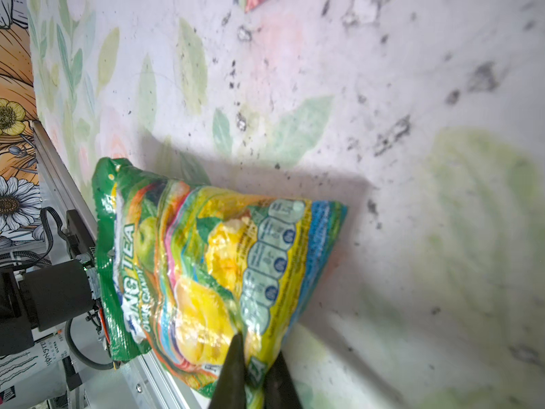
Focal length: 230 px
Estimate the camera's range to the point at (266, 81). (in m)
Approximately 0.095 m.
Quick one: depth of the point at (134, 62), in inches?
Approximately 5.9 in.
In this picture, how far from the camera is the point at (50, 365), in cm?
Approximately 47.0 cm.
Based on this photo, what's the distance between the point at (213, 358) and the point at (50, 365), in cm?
Approximately 68.9 cm.
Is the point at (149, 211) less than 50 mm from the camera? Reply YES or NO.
NO.
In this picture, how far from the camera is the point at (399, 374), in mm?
Approximately 81 mm.
